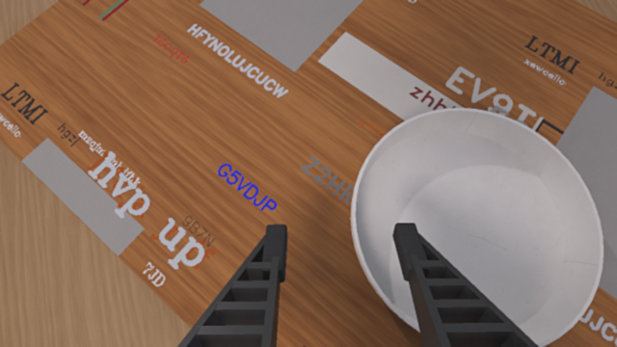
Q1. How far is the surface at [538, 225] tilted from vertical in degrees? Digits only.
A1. 90

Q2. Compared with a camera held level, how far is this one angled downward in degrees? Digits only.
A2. 73

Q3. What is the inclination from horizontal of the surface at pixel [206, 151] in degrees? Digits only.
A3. 0

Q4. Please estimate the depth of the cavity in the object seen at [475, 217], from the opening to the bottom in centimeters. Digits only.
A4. 1.7

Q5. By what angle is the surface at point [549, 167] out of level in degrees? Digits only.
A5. 83

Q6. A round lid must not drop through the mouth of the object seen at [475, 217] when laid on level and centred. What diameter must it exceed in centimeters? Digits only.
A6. 10.2

